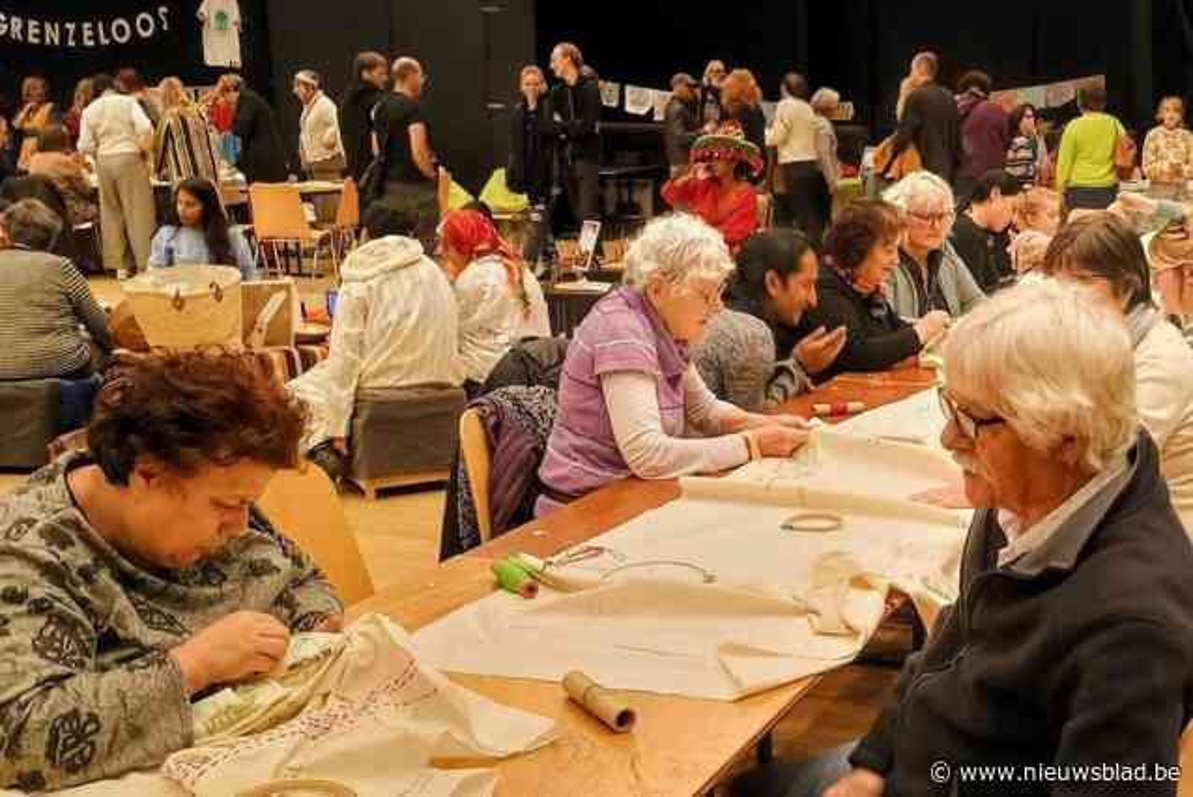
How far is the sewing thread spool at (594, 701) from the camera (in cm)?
211.3
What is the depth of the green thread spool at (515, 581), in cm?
264.3
